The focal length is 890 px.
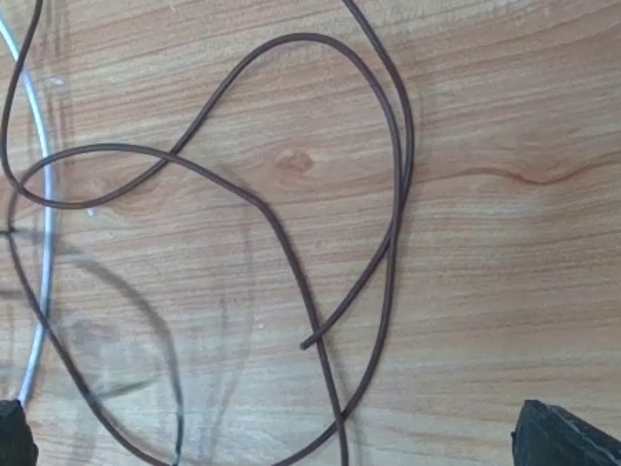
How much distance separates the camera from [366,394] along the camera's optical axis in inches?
8.12

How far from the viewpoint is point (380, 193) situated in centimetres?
21.1

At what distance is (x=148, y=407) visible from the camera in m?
0.232

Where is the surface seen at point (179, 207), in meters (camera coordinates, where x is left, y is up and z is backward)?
(0.035, 0.006, -0.235)

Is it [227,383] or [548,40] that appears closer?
[548,40]

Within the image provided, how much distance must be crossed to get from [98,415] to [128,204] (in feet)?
0.190

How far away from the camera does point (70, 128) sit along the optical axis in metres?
0.253

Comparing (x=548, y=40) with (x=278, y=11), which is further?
(x=278, y=11)

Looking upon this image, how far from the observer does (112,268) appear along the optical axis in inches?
9.53

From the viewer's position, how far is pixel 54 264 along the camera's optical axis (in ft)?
0.823

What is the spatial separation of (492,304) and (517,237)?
0.015 meters

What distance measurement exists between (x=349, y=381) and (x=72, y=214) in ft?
0.313

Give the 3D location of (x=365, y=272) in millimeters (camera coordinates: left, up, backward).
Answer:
(-13, -10, -210)

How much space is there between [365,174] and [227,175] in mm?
38

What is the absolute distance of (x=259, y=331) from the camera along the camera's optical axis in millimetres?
220

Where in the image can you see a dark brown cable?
[314, 145]

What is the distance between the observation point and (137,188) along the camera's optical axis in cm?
24.1

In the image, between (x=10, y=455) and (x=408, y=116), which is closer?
(x=10, y=455)
